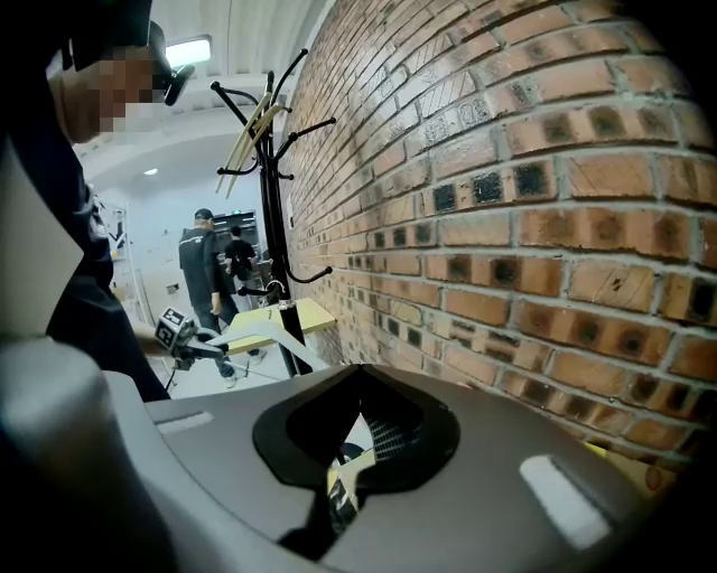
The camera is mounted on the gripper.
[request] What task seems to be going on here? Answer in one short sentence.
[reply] Someone seems to be using hand-held grippers near a coat rack, probably to handle the hangers on it.
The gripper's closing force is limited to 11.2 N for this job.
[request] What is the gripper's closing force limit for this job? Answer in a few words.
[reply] 11.2 N
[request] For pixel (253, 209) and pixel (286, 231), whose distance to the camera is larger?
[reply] pixel (253, 209)
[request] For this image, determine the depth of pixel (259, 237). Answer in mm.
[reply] 5391
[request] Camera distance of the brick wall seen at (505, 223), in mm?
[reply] 181
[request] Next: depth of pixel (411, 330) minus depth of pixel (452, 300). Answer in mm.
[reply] 115
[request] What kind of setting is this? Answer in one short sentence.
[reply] It is an indoor room with pale walls, ceiling lights and a patterned brick wall on one side.
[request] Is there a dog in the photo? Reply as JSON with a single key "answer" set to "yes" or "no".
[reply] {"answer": "no"}
